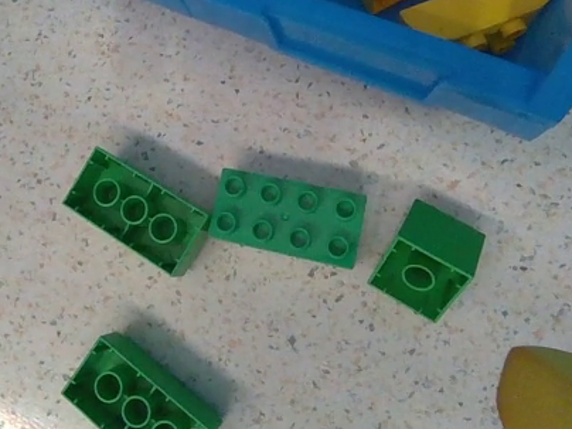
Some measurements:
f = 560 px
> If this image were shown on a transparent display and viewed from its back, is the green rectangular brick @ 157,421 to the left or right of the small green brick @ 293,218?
right
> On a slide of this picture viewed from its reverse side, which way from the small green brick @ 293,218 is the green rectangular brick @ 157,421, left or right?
right
